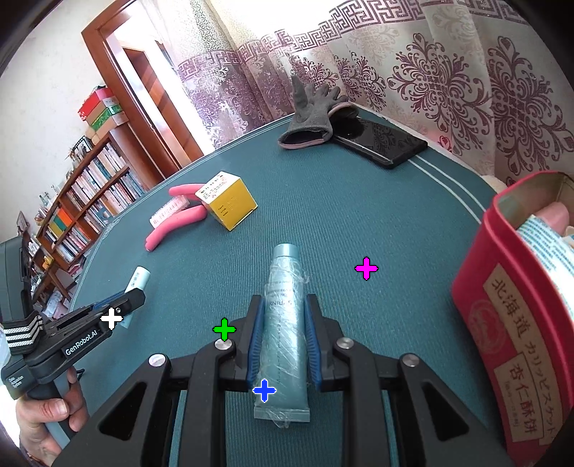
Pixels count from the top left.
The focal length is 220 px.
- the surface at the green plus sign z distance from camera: 161 millimetres
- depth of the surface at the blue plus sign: 90 millimetres
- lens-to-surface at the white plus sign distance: 134 millimetres
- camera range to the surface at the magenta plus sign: 150 millimetres
